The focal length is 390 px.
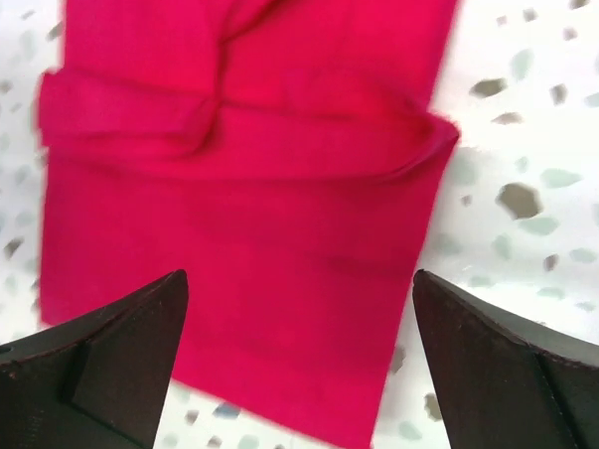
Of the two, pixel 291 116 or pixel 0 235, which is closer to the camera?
pixel 291 116

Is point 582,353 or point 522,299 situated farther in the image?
point 522,299

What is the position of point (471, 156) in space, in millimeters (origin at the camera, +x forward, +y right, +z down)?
(198, 88, -35)

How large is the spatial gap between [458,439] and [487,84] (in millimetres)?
161

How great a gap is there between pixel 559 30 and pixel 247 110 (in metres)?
0.155

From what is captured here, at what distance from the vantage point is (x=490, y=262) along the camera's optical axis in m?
0.205

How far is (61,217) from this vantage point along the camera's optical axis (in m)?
0.268

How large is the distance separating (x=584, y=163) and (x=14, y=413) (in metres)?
0.228

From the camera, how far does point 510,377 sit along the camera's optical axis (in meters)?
0.079

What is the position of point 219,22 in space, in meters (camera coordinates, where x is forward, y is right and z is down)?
(0.212, -0.043, -0.109)

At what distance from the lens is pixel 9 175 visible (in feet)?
0.926

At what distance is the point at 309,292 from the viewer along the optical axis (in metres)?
0.219

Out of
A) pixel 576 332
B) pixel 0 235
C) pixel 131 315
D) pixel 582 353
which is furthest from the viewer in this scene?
pixel 0 235

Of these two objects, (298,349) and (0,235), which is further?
(0,235)

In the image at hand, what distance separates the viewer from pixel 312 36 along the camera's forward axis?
0.667 feet

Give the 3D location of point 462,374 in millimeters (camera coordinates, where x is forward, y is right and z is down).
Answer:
(102, 43, 40)

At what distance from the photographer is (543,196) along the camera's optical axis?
0.192 m

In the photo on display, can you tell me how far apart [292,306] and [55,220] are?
0.179 metres

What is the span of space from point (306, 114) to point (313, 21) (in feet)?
0.153

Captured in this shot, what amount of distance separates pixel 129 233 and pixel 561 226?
0.820ft

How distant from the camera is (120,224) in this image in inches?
10.07

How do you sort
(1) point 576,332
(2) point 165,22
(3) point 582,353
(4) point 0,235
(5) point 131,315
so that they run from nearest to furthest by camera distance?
(3) point 582,353 < (5) point 131,315 < (1) point 576,332 < (2) point 165,22 < (4) point 0,235

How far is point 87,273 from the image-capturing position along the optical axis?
0.267m
